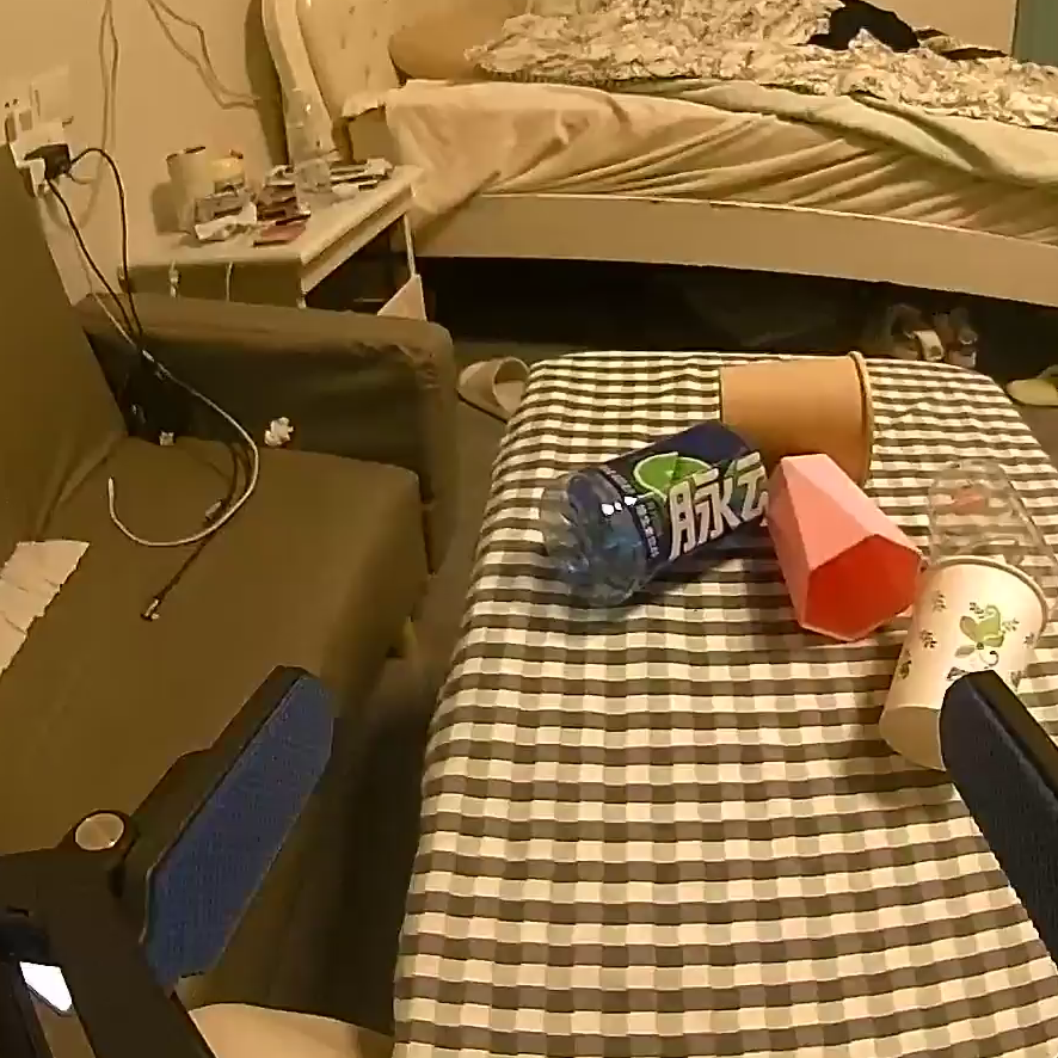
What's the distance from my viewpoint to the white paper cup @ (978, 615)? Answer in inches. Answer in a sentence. From the lens, the white paper cup @ (978, 615) is about 11.7 in away.
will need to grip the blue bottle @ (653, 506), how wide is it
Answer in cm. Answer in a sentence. Measured across, the blue bottle @ (653, 506) comes to 6.1 cm.
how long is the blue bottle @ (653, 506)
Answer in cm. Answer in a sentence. The overall length of the blue bottle @ (653, 506) works out to 12.1 cm.
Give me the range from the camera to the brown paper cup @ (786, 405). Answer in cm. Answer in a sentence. The brown paper cup @ (786, 405) appears at a camera distance of 42.2 cm.
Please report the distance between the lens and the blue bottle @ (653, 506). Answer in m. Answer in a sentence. The range from the camera to the blue bottle @ (653, 506) is 0.359 m.
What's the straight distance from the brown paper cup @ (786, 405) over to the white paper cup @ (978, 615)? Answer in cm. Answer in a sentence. The actual distance between the brown paper cup @ (786, 405) and the white paper cup @ (978, 615) is close to 17.3 cm.
